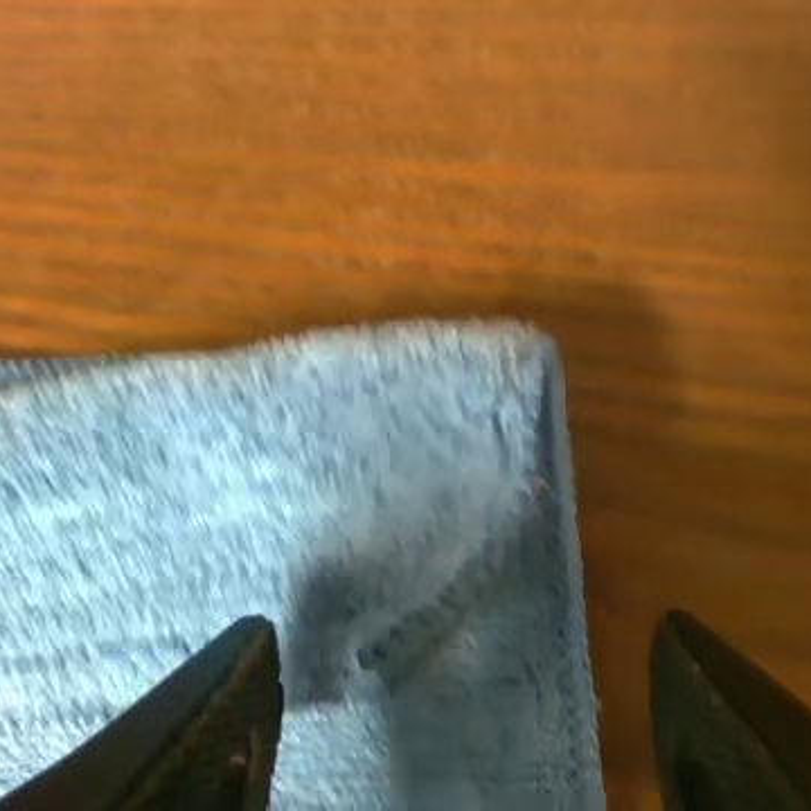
distance from camera to the blue cloth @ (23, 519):
13 cm.
left or right from the fingertips to the blue cloth:
Left.
